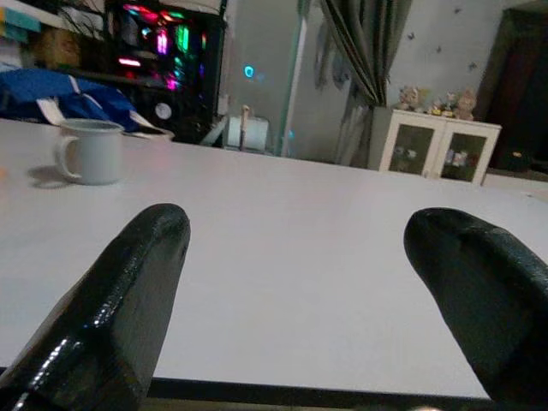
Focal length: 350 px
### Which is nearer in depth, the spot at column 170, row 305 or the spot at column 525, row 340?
the spot at column 525, row 340

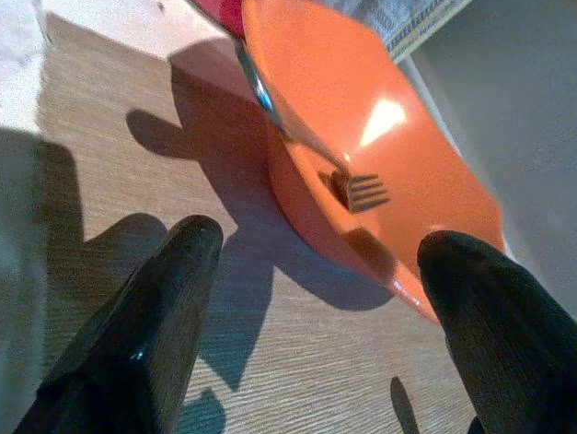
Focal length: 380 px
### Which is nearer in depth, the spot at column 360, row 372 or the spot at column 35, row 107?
the spot at column 35, row 107

